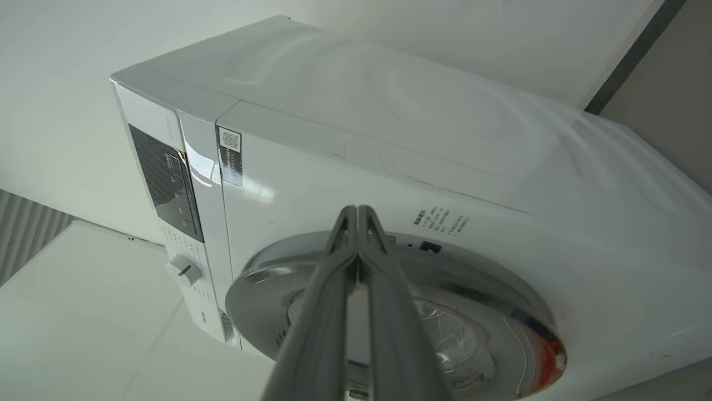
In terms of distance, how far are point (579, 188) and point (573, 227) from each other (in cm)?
9.5

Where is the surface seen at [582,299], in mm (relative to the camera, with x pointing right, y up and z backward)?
(262, -120, -305)

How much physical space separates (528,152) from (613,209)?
11.1 cm

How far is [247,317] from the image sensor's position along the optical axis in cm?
38.5

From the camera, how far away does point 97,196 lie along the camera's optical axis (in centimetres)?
131.0

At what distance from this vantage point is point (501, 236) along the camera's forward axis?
0.262m

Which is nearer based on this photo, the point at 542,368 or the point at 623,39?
the point at 542,368

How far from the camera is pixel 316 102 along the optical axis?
1.031 feet

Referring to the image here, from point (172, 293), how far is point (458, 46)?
5.140 feet

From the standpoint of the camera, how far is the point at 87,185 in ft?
4.182

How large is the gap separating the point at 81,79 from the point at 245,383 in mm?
1282

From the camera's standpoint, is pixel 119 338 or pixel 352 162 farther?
pixel 119 338

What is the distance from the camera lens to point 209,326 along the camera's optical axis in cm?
59.6

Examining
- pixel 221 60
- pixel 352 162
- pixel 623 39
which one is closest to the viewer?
pixel 352 162

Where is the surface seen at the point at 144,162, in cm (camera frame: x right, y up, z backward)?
(-23.9, 3.7, -30.9)

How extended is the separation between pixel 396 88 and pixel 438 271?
286mm

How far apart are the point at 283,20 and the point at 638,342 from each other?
32.28 inches

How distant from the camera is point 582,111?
62.8cm

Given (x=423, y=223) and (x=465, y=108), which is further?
(x=465, y=108)

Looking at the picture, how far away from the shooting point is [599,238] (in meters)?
0.250

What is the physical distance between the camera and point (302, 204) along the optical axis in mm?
279

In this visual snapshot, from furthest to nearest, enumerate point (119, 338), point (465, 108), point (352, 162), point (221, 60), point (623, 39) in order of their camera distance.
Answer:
point (119, 338) > point (623, 39) > point (465, 108) > point (221, 60) > point (352, 162)

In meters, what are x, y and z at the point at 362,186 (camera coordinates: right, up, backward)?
(0.007, 0.008, -0.252)
